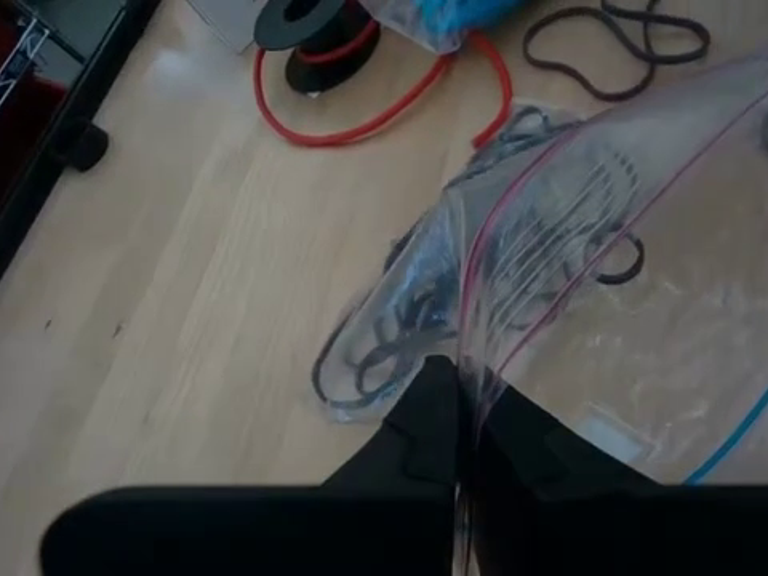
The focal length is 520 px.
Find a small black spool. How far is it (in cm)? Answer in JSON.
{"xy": [311, 26], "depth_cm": 28.4}
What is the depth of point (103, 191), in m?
0.372
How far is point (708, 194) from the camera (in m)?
0.182
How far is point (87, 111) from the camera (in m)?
0.429
